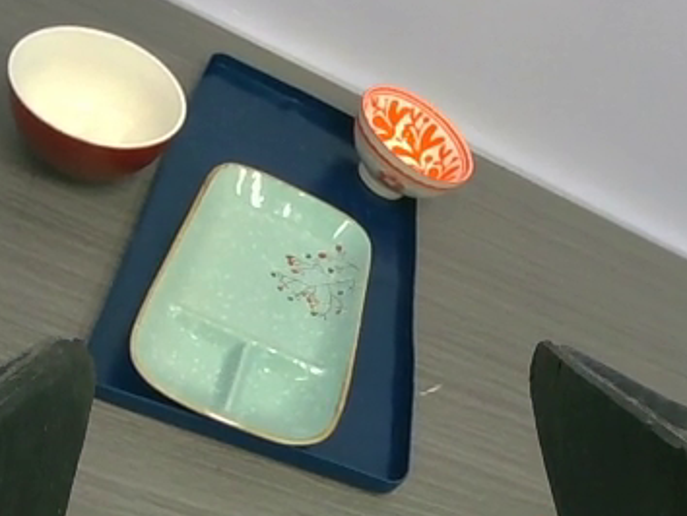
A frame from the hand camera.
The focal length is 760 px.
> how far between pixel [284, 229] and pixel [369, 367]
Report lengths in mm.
roughly 118 millimetres
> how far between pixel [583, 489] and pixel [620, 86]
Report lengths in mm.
roughly 713 millimetres
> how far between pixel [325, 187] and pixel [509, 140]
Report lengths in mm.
roughly 270 millimetres
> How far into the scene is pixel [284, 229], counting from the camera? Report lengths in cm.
55.9 centimetres.
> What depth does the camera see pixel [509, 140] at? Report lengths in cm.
81.2 centimetres from the camera.
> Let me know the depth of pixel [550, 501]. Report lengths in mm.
About 536 millimetres.
